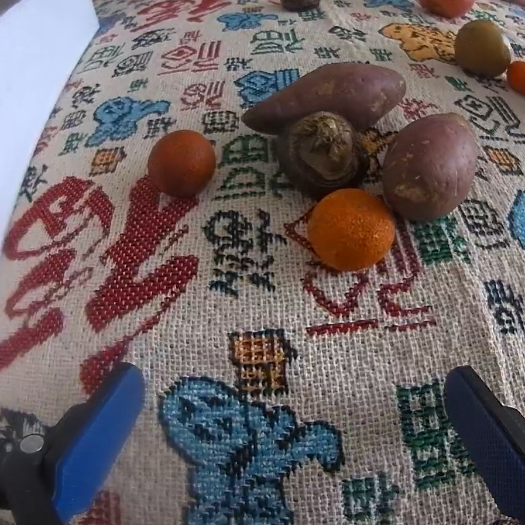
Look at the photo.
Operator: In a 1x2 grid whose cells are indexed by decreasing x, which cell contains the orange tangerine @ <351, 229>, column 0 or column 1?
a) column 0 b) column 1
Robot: a) column 0
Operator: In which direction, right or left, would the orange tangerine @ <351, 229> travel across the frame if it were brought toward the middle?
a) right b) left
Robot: b) left
